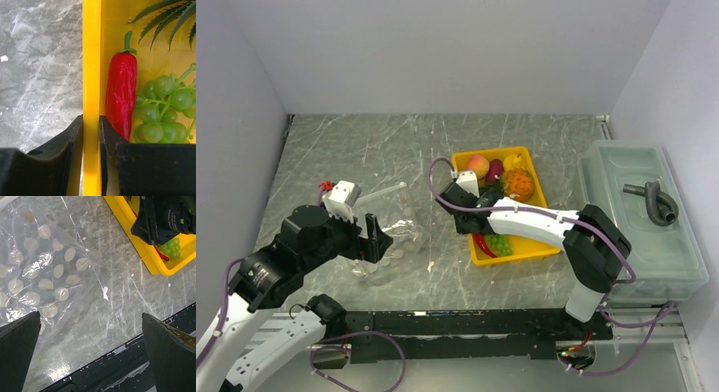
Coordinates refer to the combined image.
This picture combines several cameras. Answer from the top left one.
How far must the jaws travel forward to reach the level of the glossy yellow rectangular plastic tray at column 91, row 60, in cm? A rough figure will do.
It's 2 centimeters.

